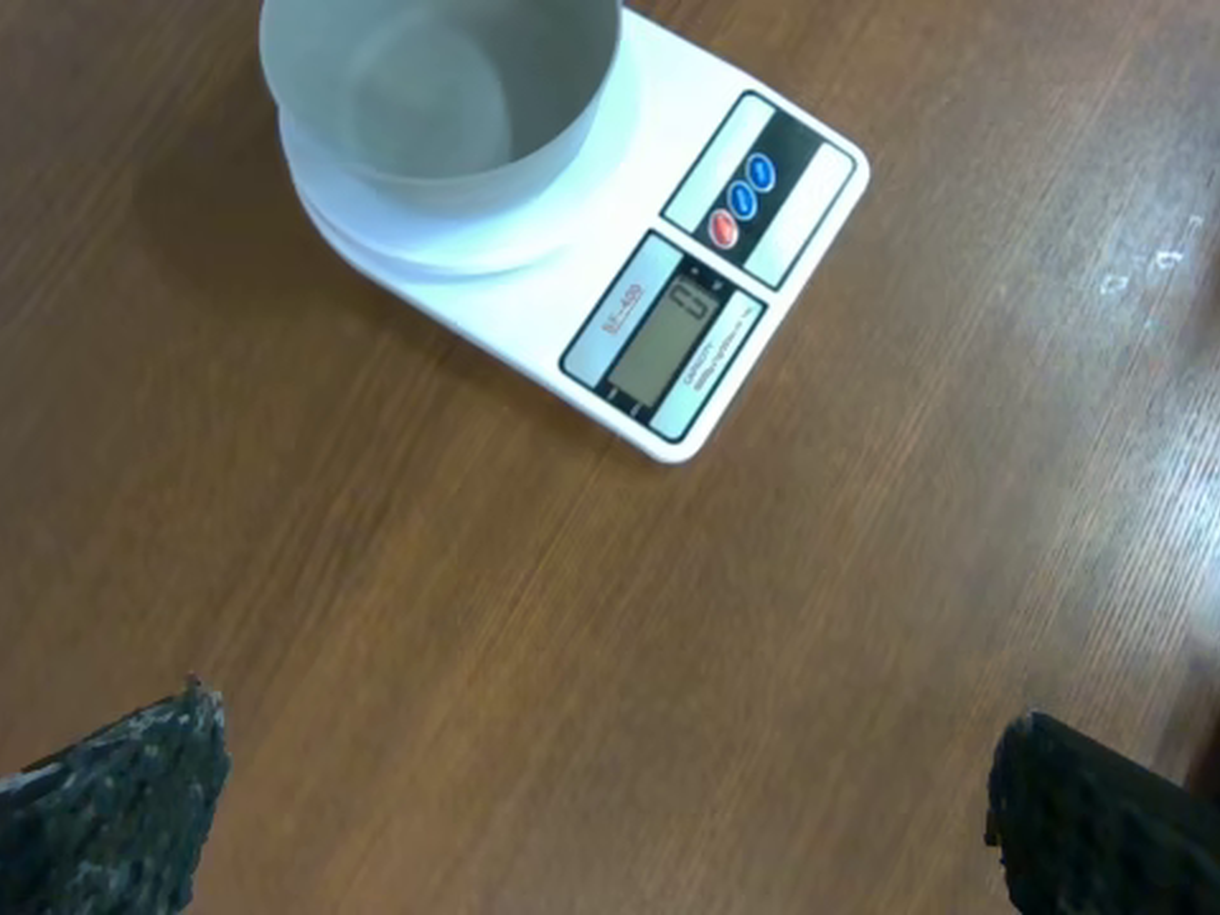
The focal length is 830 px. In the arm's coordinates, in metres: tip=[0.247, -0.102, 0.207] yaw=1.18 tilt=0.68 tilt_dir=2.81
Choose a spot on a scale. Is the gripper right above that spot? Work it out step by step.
Scale: at (682, 321)
Going straight down, the gripper lands at: (645, 677)
Error right in the image ~ 0.014 m
Error up in the image ~ 0.133 m
Image right, in the arm's axes = (cos(yaw), sin(yaw)) = (cos(1.18), sin(1.18)) = (0.381, 0.925)
Image up, in the arm's axes = (-sin(yaw), cos(yaw)) = (-0.925, 0.381)
Move = error right * image right + error up * image up = 0.014 * (0.381, 0.925) + 0.133 * (-0.925, 0.381) = (-0.118, 0.064) m
Target = tip + move = (0.247, -0.102) + (-0.118, 0.064) = (0.129, -0.038) m
Distance to move = sqrt((-0.118)**2 + 0.064**2) = 0.134 m
Lined up (within 0.02 m)? 0.134 >= 0.02, so no
